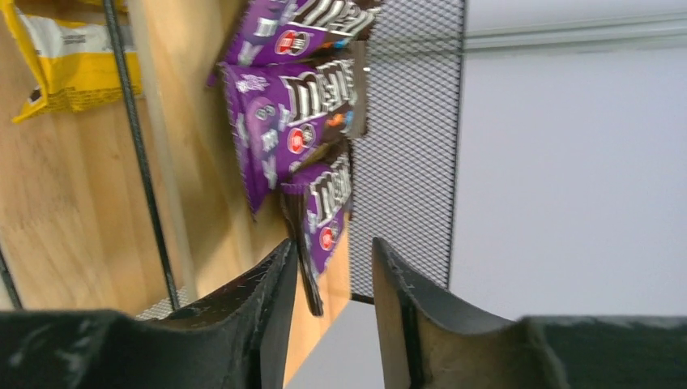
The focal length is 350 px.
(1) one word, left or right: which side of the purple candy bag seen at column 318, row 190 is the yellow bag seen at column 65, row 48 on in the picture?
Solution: left
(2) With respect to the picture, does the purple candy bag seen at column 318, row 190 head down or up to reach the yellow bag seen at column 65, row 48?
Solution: up
